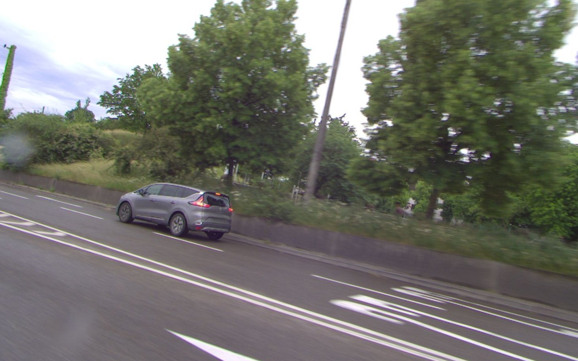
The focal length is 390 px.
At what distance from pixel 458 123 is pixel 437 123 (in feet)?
2.39

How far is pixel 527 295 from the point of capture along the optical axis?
988cm

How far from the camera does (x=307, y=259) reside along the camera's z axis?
12.5 metres

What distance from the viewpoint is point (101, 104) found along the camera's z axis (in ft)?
157

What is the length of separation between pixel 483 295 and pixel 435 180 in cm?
357

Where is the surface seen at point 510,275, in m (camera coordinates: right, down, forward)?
(5.93, 2.44, 10.19)

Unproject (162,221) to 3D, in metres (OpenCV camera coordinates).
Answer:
(-4.20, 1.31, 13.01)

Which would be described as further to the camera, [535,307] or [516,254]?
[516,254]

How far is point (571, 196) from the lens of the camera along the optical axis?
5718 centimetres

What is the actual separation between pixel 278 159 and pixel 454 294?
9.72 meters

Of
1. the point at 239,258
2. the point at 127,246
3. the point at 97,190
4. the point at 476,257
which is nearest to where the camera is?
the point at 127,246

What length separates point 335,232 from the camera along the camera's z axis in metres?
13.4

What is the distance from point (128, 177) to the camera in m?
22.6

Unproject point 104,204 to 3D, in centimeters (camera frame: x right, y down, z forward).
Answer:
(-964, 125, 2063)

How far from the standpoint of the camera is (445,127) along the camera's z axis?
37.3 ft

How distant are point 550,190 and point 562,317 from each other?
11.4 feet

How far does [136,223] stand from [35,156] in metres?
19.0

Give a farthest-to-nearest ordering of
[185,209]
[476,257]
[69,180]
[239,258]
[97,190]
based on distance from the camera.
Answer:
[69,180] > [97,190] > [185,209] > [476,257] > [239,258]

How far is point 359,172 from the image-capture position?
48.9 feet

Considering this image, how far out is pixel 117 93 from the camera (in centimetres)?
4919

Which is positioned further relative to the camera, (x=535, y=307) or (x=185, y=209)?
(x=185, y=209)

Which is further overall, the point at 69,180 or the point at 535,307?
the point at 69,180

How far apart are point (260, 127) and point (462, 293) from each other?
1101 centimetres
